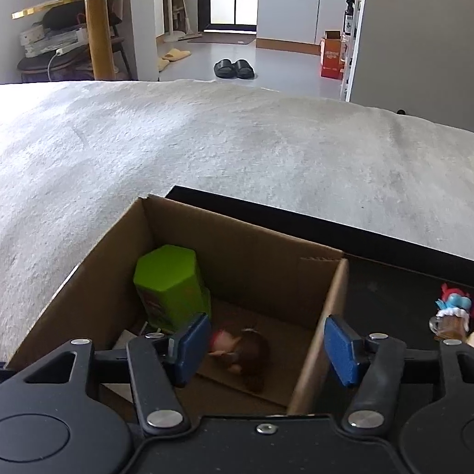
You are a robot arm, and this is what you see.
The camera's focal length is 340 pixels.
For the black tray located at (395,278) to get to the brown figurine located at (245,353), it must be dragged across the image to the left.
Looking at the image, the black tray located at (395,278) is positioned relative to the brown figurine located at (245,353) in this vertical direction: up.
